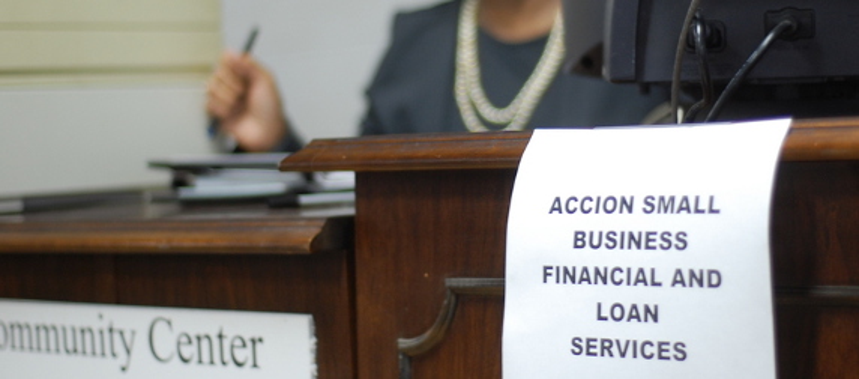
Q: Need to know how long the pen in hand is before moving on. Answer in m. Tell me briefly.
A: Lengthwise, the pen in hand comes in at around 0.14 metres.
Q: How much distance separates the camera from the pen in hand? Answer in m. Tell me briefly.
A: In camera coordinates, the pen in hand has a depth of 1.46 metres.
